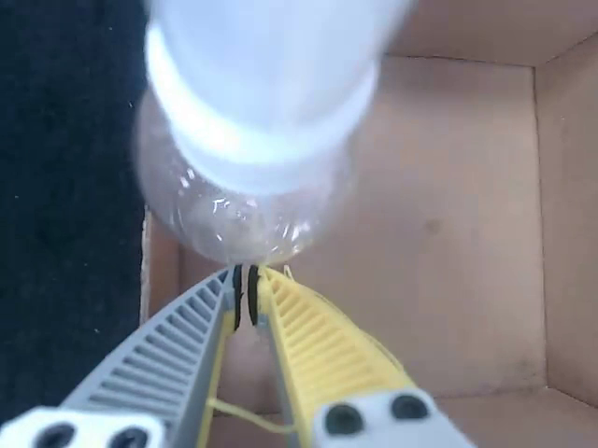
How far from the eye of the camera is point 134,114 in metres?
0.164

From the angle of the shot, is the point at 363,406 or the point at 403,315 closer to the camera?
the point at 363,406

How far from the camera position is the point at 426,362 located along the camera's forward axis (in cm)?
17.3

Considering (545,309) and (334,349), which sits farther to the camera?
(545,309)

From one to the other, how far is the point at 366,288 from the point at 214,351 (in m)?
0.086

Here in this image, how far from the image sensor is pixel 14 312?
0.150 metres

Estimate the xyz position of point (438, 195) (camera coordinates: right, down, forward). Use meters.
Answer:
(0.064, -0.010, 0.180)

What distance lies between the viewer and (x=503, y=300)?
0.180 meters

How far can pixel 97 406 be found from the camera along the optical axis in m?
0.078

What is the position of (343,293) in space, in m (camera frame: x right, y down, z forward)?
(0.023, 0.030, 0.170)

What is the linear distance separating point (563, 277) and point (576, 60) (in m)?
0.087

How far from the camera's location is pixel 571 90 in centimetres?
17.1

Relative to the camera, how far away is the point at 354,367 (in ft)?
0.292

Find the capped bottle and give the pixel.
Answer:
(251, 176)

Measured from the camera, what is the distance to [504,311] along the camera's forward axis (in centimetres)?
18.0

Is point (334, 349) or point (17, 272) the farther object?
point (17, 272)

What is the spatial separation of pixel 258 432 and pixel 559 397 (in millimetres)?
119

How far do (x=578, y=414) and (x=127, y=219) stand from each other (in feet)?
0.591
